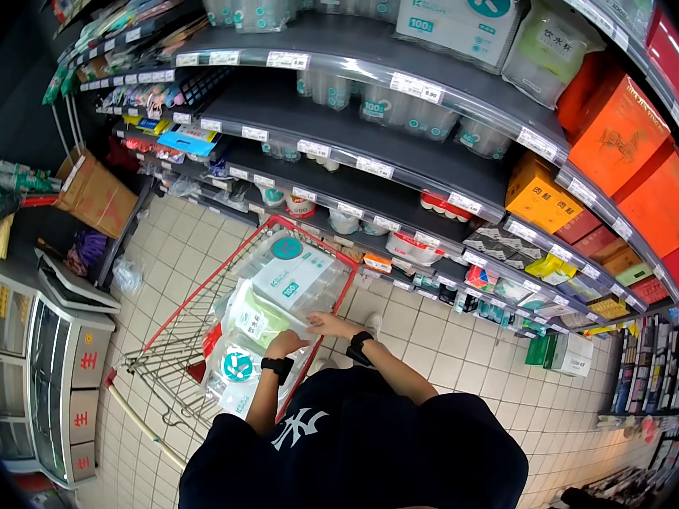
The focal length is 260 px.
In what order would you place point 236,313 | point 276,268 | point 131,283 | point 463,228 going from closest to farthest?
point 236,313, point 276,268, point 463,228, point 131,283

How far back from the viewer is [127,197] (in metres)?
1.498

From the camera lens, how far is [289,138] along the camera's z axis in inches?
26.88

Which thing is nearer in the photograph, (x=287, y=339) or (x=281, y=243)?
(x=287, y=339)

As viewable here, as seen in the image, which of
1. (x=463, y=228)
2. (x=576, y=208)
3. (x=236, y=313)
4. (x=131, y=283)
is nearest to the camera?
(x=576, y=208)

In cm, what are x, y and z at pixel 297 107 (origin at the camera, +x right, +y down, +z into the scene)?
(-13.3, -45.8, 71.7)

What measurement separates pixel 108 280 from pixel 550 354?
132.98 inches

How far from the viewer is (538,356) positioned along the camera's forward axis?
1.320 metres

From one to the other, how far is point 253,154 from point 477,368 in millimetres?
1817

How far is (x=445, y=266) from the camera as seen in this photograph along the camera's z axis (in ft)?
3.674

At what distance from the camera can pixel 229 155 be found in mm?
1047

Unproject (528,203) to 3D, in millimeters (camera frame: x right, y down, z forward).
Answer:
(475, -128, 525)

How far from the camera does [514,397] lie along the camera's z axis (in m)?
1.363

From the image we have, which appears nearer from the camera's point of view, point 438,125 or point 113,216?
point 438,125

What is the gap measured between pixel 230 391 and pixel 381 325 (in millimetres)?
1027

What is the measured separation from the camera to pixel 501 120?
36.5cm

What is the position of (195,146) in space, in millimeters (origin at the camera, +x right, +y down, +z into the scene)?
(-563, -419, 842)

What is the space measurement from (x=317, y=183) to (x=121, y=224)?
166.7 centimetres

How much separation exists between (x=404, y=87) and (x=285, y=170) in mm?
675

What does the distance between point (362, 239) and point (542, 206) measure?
820mm

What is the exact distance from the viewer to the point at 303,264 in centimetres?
81.6

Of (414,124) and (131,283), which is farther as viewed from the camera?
(131,283)

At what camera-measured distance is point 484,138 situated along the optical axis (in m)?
0.606
